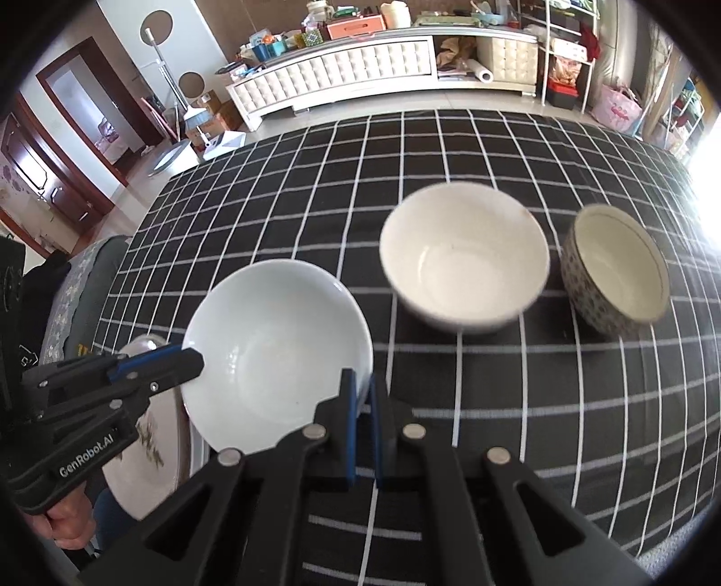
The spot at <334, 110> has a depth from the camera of 48.4 inches.
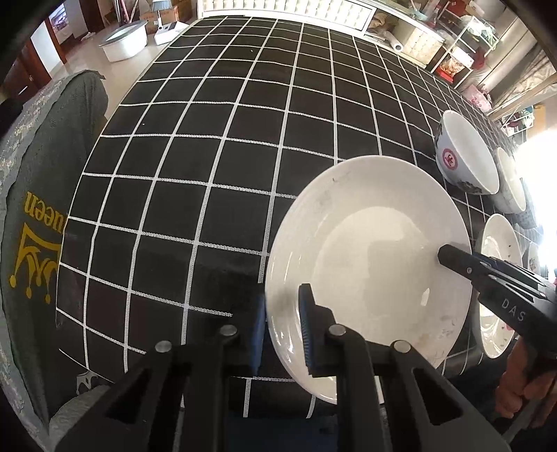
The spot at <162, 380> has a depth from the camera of 1.8 inches.
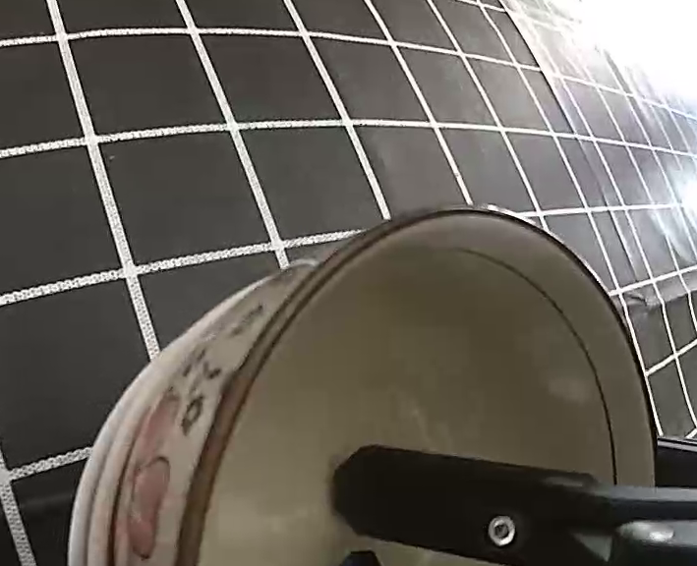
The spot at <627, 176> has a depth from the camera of 18.8 inches.
